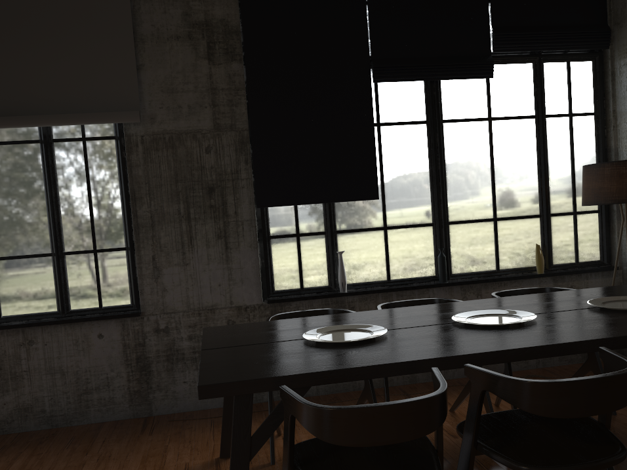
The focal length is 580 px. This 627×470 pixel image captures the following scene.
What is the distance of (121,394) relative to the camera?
5373 mm

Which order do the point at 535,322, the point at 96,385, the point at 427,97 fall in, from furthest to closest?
the point at 427,97
the point at 96,385
the point at 535,322

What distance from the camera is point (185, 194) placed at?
5.45 m

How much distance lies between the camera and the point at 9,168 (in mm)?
5282

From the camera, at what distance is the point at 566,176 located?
622 cm

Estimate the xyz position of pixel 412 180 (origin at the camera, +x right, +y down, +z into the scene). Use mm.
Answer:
(1000, -550, 5926)

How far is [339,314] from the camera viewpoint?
444cm

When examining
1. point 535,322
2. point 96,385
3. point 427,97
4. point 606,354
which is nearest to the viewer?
point 606,354

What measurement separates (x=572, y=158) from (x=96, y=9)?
493cm

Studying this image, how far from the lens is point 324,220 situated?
19.0 feet

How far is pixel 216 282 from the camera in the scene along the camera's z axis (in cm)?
551

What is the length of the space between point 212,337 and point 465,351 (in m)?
1.70

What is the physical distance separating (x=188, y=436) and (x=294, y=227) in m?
2.17

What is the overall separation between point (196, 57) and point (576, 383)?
14.3 feet

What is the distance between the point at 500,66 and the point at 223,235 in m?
3.32

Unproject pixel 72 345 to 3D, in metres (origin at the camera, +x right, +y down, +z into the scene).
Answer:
(-2.22, 1.02, 5.29)

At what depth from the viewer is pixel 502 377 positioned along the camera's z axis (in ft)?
8.38

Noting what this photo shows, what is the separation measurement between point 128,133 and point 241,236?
140cm

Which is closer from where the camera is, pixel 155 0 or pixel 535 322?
pixel 535 322

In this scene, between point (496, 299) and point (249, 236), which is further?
point (249, 236)

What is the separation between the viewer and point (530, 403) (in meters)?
2.47

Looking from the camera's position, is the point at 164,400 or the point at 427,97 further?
the point at 427,97

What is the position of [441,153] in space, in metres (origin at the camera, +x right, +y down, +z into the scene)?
(1.30, -0.82, 5.94)
